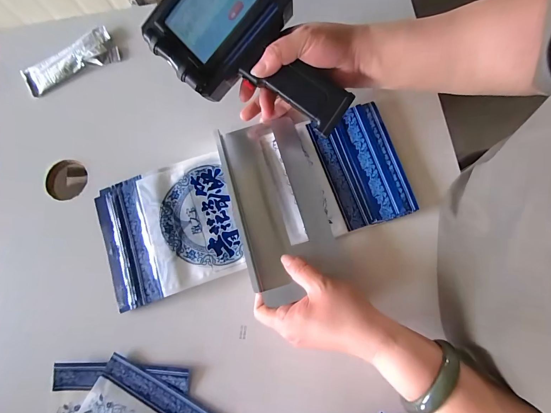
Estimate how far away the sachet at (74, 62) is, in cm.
38.7
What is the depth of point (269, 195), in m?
0.329
